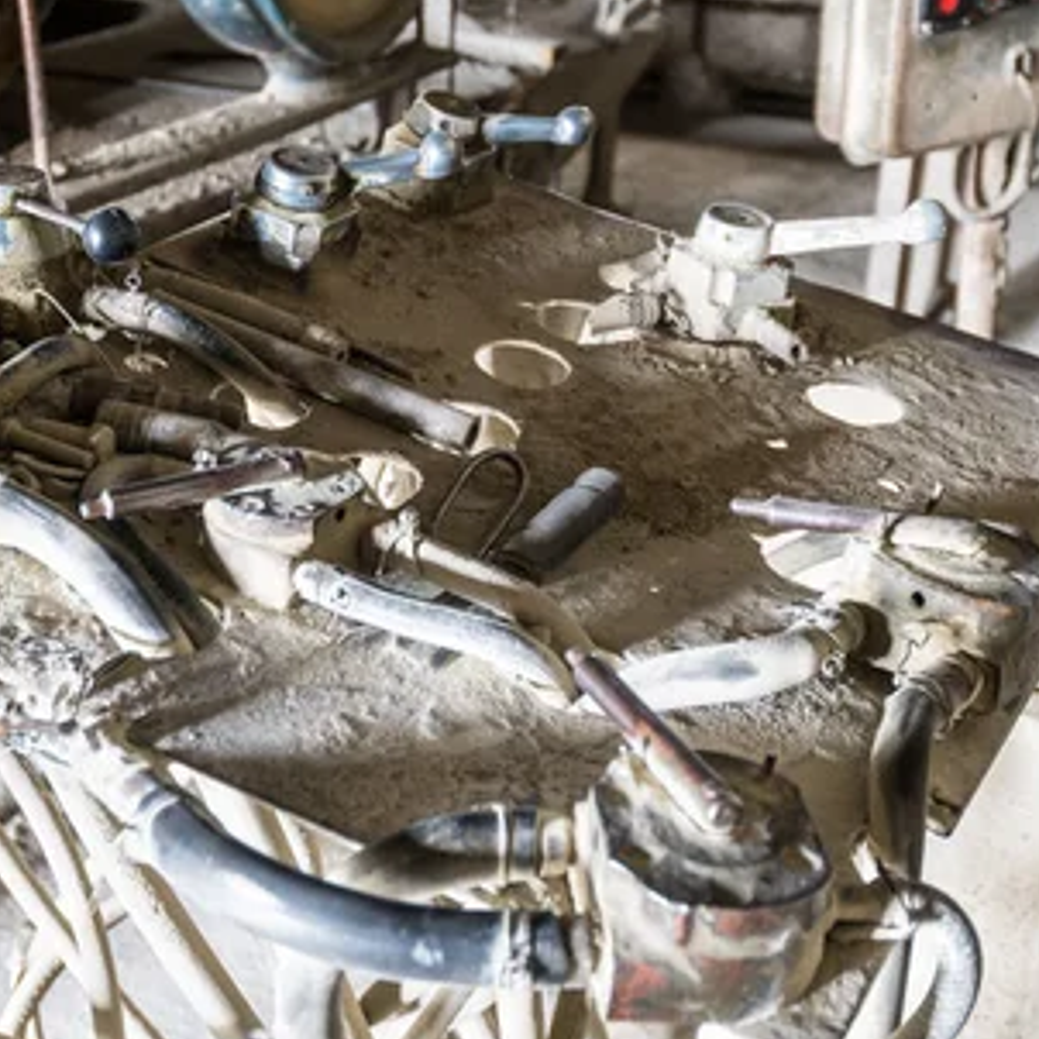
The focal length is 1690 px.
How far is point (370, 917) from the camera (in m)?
0.647
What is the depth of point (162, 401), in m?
0.981
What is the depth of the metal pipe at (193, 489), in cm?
84.1
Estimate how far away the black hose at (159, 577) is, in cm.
84.2
